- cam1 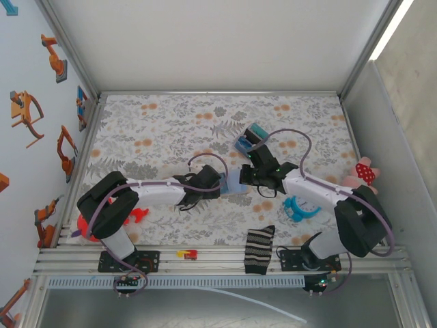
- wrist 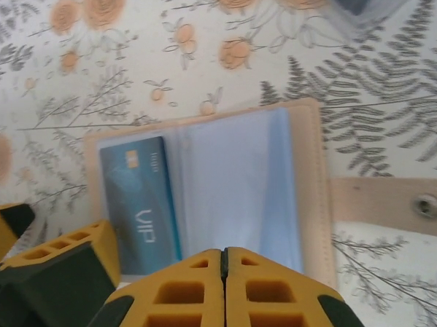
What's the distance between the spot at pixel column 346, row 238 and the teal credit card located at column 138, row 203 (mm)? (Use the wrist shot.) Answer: 122 mm.
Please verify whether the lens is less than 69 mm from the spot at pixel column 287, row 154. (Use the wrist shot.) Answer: Nope.
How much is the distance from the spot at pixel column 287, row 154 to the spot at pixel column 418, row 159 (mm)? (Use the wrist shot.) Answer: 60 mm.
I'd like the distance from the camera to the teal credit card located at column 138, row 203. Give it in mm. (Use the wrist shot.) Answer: 183 mm.
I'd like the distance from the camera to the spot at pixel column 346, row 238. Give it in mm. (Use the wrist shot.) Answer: 143 mm.
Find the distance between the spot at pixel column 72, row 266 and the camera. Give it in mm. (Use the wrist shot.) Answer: 142 mm.
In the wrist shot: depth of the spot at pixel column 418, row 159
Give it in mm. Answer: 130 mm.
